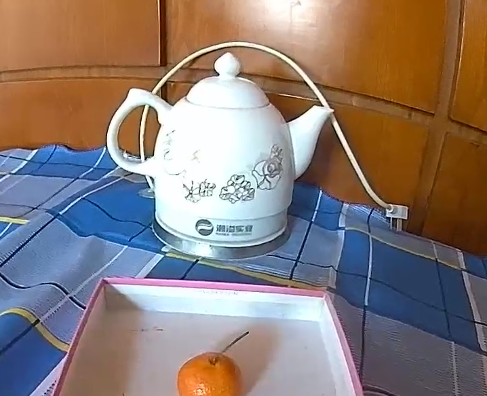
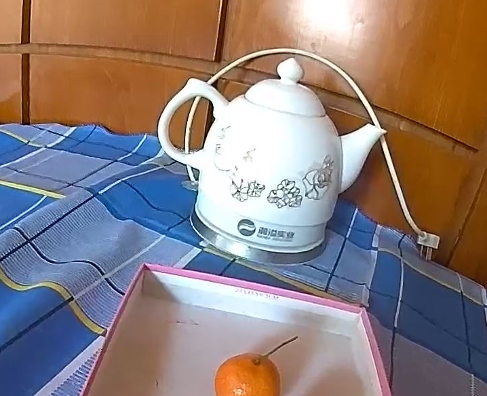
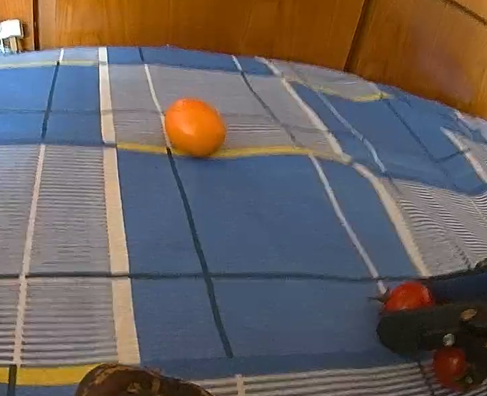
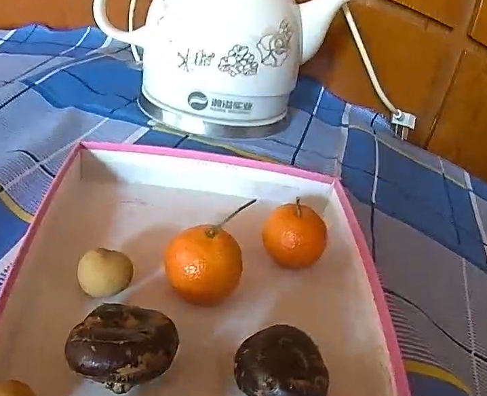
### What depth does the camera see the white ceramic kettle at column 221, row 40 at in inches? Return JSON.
{"answer_in": 13.1}

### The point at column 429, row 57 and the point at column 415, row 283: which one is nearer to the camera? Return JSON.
{"answer": "point at column 415, row 283"}

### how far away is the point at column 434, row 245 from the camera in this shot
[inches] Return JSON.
{"answer_in": 13.0}

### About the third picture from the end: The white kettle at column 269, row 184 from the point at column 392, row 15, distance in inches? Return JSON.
{"answer_in": 12.3}

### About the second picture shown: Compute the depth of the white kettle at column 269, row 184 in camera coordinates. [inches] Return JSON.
{"answer_in": 15.4}

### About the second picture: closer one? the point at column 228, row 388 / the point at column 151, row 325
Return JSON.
{"answer": "point at column 228, row 388"}

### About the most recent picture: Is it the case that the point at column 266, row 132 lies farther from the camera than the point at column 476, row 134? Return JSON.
{"answer": false}

